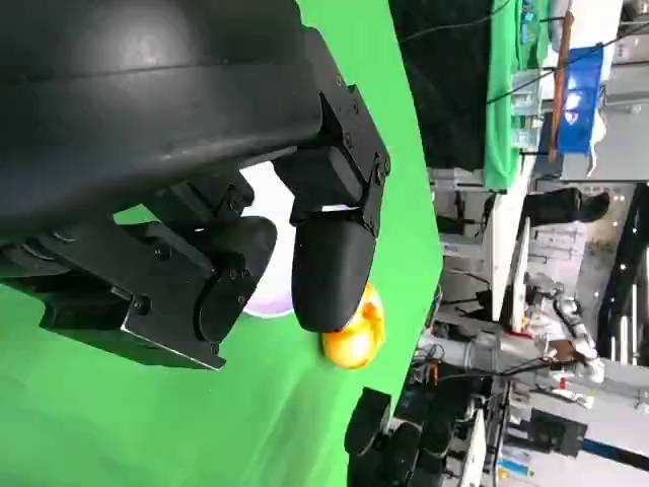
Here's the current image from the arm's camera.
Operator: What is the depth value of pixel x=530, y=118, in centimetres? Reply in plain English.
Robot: The estimated depth of pixel x=530, y=118 from the camera is 99.8 cm.
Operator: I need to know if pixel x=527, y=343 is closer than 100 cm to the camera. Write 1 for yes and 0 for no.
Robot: 0
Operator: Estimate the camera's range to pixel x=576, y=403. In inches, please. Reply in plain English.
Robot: Looking through the camera, pixel x=576, y=403 is about 107.3 in away.
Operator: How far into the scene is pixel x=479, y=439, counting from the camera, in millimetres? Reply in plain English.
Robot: Along the camera's viewing axis, pixel x=479, y=439 is 2240 mm out.
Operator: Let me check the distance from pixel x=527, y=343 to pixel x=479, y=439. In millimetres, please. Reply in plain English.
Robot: The vector from pixel x=527, y=343 to pixel x=479, y=439 has a length of 802 mm.
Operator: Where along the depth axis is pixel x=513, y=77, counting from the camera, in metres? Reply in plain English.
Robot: The distance between the lens and pixel x=513, y=77 is 0.869 m.
